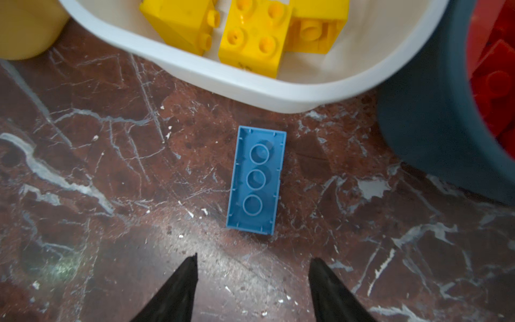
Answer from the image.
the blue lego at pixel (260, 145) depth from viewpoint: 12.3 centimetres
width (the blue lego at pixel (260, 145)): 3.2 centimetres
